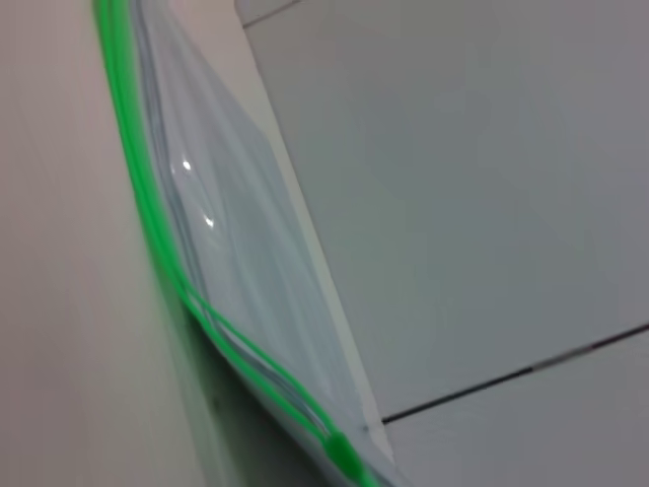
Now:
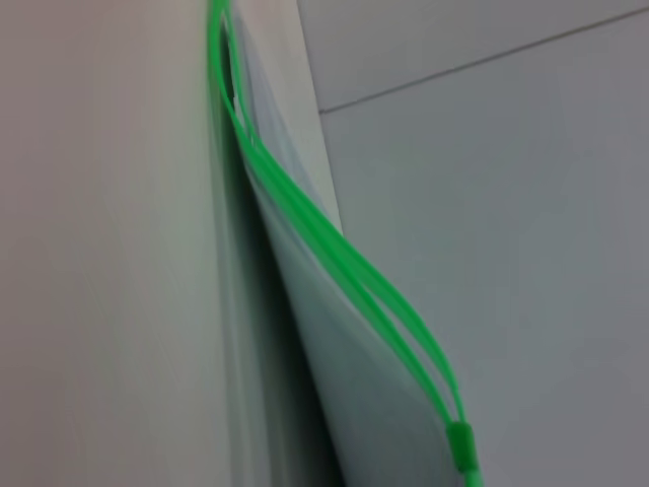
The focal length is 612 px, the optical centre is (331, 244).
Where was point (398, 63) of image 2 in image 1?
out of view
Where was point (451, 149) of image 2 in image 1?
[382, 42]
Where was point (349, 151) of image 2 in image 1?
[282, 59]
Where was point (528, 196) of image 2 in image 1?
[461, 78]
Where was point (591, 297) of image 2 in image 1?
[528, 167]
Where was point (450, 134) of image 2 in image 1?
[379, 27]
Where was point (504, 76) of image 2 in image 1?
out of view
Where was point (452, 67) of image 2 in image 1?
out of view
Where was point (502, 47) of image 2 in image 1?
out of view
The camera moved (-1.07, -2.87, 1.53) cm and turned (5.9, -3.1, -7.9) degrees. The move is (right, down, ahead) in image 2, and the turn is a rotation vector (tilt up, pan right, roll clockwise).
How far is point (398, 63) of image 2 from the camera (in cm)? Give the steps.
Match in image 1: out of view, so can't triangulate
Depth ≈ 59.6 cm
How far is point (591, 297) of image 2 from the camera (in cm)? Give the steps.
Match in image 1: (528, 167)
Lens distortion: small
Without the rotation = (528, 167) rotated by (-5.9, 3.1, 7.9) degrees = (569, 260)
Parallax in y = 260 - 297 = -37 px
Pixels from centre = 260 - 244 = 16 px
Depth = (focal length · move down - pixels from centre · move ahead) / parallax = (612 · (-2.87) - 16 · 1.53) / (-37) = (-1756.44 - 24.48) / (-37) = -1780.92 / (-37) = 48.1 cm
